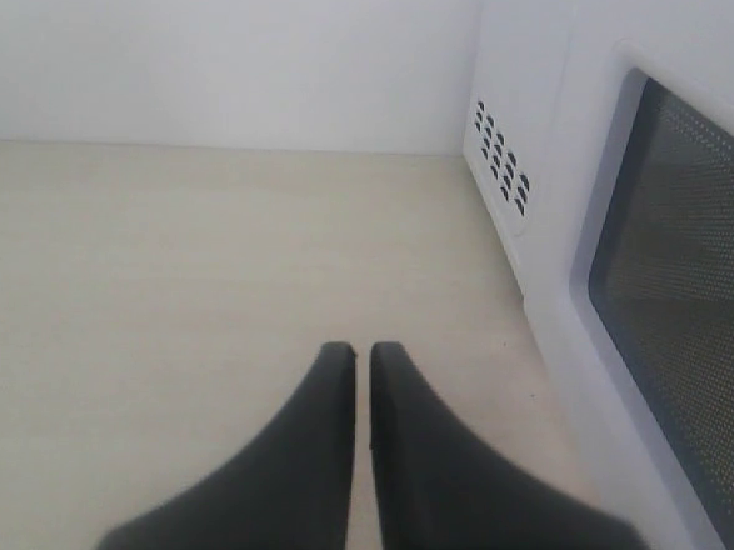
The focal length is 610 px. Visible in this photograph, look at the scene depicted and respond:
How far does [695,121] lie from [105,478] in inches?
12.22

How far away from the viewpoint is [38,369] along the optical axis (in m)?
0.372

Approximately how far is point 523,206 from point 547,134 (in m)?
0.059

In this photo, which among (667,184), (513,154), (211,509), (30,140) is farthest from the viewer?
(30,140)

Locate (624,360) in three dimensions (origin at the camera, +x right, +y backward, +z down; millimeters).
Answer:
(122, -297, 40)

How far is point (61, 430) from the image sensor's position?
1.100 feet

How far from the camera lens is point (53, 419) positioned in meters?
0.341

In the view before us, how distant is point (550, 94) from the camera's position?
1.196 ft

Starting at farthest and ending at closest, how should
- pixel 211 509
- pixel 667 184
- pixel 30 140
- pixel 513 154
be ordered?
1. pixel 30 140
2. pixel 513 154
3. pixel 667 184
4. pixel 211 509

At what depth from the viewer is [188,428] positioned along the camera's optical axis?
341 mm

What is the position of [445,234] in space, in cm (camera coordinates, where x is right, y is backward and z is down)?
(6.8, -52.9, -3.5)

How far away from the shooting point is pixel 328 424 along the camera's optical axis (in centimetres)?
8.4

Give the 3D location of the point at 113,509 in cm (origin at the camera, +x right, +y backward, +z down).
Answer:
(-12.0, -29.9, 11.0)

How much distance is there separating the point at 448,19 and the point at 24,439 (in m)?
0.464

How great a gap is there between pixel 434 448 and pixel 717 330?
19.7 cm

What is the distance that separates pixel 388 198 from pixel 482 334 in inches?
8.09

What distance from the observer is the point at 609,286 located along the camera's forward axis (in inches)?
12.22

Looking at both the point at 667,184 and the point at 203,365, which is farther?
the point at 203,365

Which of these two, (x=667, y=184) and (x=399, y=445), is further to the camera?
(x=667, y=184)

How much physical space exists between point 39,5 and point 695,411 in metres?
0.599

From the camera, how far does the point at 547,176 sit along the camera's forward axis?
37.2 centimetres

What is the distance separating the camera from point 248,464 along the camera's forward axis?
74 millimetres

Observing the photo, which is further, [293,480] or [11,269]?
[11,269]
